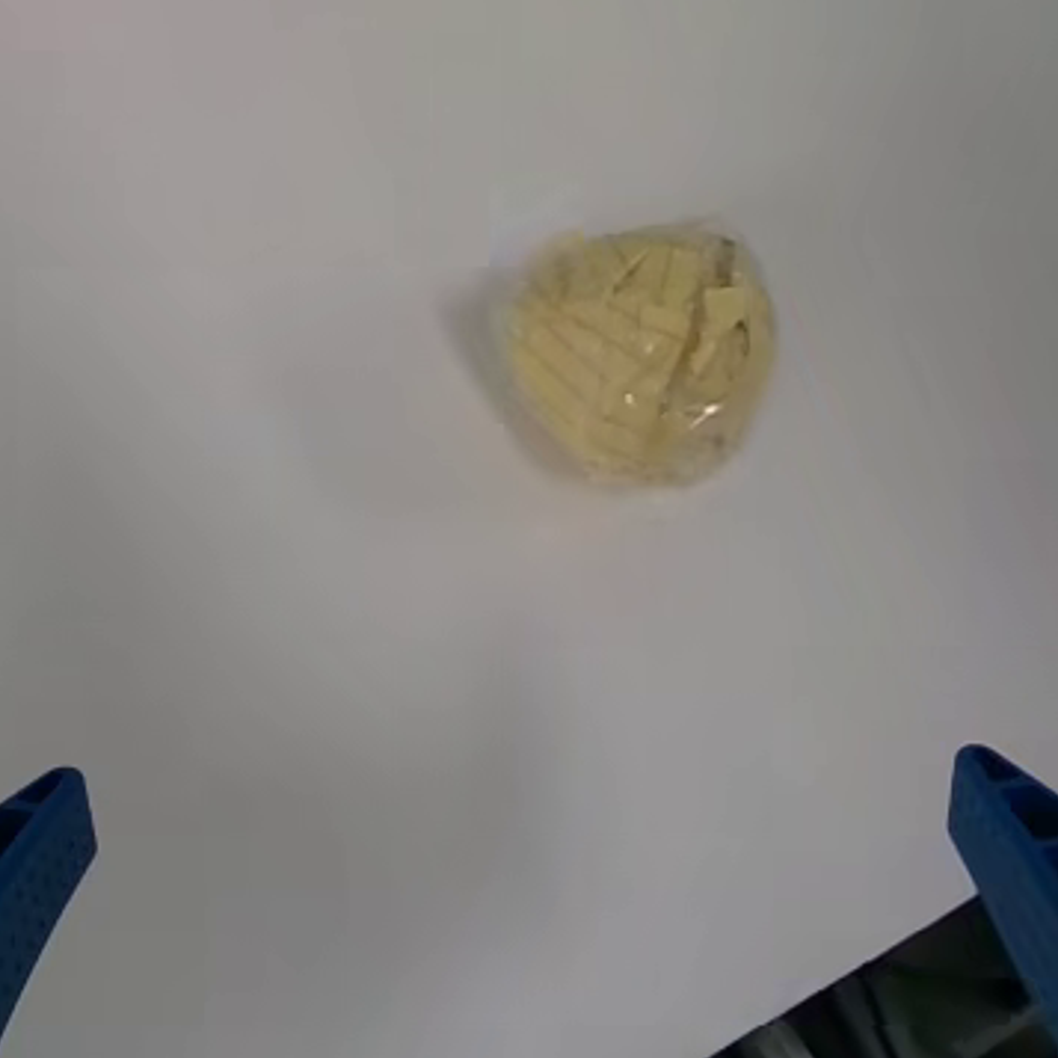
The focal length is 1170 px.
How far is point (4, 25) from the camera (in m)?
0.328
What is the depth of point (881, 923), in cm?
30.0
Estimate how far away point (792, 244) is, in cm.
34.5
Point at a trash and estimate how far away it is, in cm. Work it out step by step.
Location: (641, 348)
Edge pixels: (622, 231), (646, 488)
Apparent size = sqrt((646 - 622)^2 + (488 - 231)^2) = 258 px
Actual size ≈ 6.2 cm
Depth = focal length * actual size / apparent size = 1170 * 6.2 / 258 = 28.1 cm
